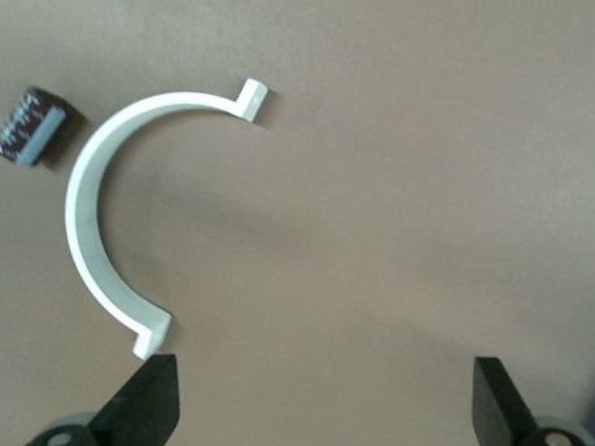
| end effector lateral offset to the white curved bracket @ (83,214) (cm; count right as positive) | -17.4 |
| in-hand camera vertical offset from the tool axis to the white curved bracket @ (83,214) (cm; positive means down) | -3.3 |
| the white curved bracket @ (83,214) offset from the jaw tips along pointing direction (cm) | 17.6 |
